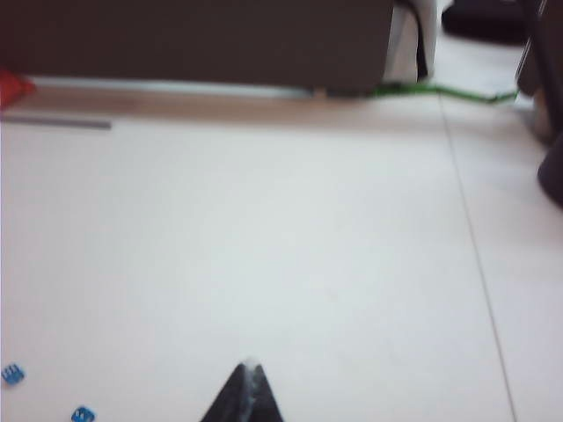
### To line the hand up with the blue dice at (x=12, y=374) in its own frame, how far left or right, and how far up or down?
left 21.9 cm; down 20.5 cm

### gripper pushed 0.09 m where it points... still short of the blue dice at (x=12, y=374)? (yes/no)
yes

